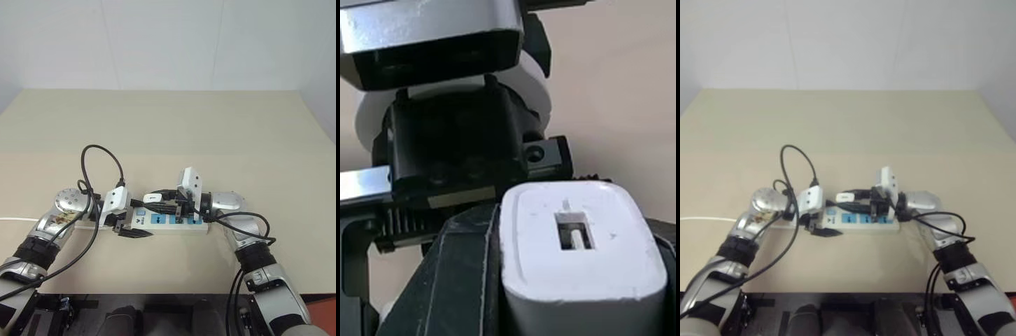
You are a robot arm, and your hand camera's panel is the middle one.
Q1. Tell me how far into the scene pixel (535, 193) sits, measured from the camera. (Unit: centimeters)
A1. approximately 8.8 cm

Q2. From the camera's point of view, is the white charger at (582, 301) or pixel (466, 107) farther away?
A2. pixel (466, 107)

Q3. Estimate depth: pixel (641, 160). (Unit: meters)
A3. approximately 0.270 m

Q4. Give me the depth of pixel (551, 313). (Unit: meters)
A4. approximately 0.067 m

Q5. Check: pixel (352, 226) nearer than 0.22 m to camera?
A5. yes

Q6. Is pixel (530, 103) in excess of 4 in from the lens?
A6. yes

